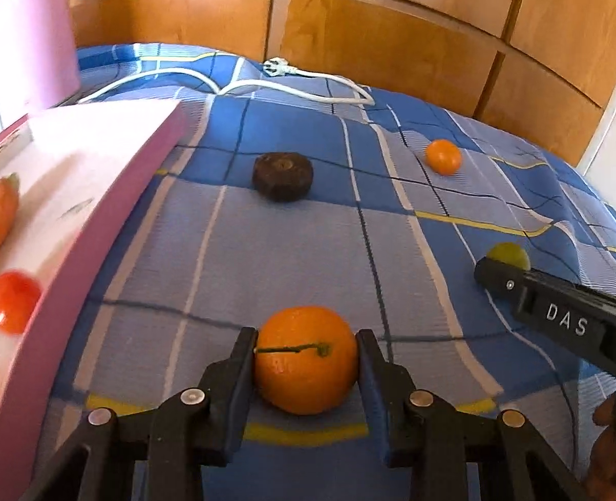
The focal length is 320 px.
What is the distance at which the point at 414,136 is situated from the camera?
327 mm

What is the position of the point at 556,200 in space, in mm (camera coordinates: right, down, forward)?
(278, -57, 268)

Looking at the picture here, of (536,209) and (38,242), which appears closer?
(38,242)

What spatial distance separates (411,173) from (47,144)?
0.342 m

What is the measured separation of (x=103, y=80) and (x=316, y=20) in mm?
327

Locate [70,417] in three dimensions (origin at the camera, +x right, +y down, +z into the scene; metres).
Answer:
(-0.090, 0.063, 0.082)

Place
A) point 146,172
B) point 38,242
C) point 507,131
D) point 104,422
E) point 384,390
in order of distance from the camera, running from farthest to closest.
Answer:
point 507,131 → point 146,172 → point 38,242 → point 384,390 → point 104,422

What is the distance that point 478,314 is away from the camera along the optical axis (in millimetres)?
160

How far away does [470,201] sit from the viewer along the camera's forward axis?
0.259 m

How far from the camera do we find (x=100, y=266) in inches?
5.07

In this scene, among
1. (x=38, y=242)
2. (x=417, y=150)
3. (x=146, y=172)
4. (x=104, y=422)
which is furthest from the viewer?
(x=417, y=150)

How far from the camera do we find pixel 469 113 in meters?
0.486

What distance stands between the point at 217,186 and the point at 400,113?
279 mm

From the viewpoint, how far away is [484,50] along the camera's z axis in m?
0.397

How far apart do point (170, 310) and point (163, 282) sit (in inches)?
0.67

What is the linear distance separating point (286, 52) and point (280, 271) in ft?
1.316

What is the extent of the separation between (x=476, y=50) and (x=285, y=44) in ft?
1.053

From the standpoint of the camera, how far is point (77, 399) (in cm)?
8.8

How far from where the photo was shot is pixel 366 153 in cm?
27.1

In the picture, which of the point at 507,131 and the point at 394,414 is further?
the point at 507,131

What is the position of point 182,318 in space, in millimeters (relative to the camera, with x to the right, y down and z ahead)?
(-54, 29, 127)

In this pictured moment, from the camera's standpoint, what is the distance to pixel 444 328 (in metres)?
0.150
